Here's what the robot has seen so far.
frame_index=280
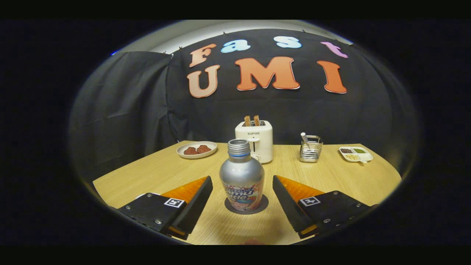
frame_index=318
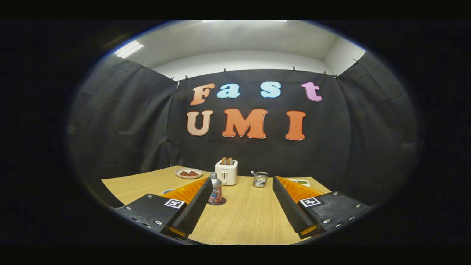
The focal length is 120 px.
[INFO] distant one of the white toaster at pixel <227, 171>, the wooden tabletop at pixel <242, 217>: white toaster
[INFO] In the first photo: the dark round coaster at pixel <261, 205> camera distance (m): 0.241
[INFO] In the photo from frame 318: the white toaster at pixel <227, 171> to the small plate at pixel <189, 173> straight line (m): 0.350
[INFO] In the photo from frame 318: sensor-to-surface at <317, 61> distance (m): 1.187
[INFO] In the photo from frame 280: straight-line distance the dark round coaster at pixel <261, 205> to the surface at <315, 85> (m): 0.687
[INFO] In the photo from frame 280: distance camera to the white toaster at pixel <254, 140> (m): 0.392
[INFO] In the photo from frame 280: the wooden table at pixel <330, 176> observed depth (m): 0.293
